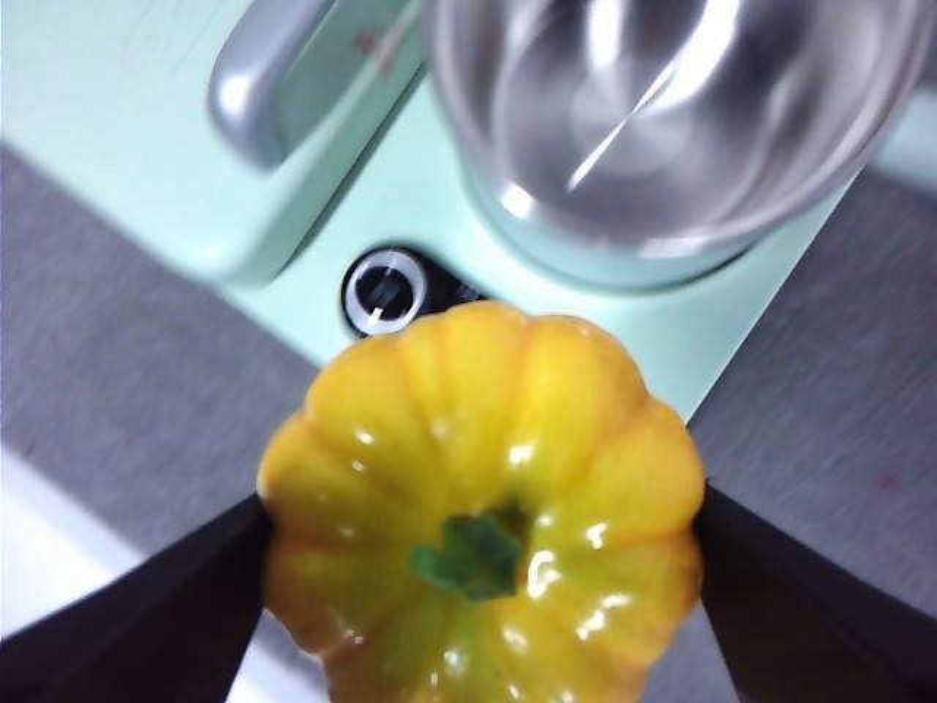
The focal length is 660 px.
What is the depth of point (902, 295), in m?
0.329
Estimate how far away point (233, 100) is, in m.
0.234
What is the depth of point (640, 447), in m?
0.106
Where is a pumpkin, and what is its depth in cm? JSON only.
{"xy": [483, 506], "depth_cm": 10.4}
